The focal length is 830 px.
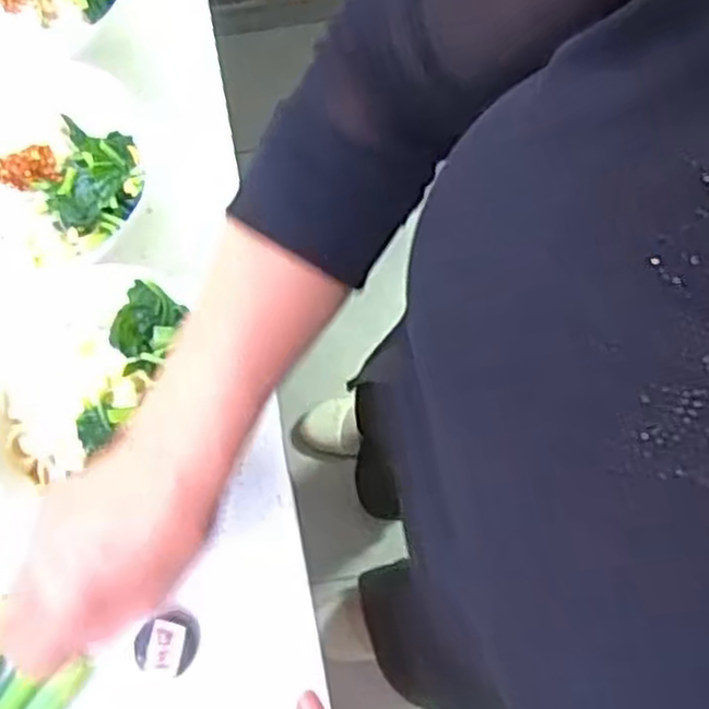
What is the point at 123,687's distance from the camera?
550 mm

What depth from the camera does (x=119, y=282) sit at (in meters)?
0.55

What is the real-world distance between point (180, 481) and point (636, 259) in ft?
0.77

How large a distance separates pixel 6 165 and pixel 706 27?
48.7 centimetres

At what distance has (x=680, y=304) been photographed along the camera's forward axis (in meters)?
0.21

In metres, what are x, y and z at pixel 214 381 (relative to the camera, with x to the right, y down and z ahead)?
(-0.067, 0.012, 0.387)

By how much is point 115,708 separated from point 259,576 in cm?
12.5

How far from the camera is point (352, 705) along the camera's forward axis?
50.03 inches

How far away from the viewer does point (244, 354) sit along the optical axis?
388mm

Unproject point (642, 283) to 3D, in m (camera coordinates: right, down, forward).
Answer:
(0.072, -0.019, 0.221)

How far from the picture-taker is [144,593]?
1.270 feet

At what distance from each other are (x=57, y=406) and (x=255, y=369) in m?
0.22

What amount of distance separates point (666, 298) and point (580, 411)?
0.149 ft

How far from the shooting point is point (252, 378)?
0.39m

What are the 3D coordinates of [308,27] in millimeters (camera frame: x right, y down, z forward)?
(-99, -679, 1673)

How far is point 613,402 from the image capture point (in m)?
0.23

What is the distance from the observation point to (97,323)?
54.9 cm
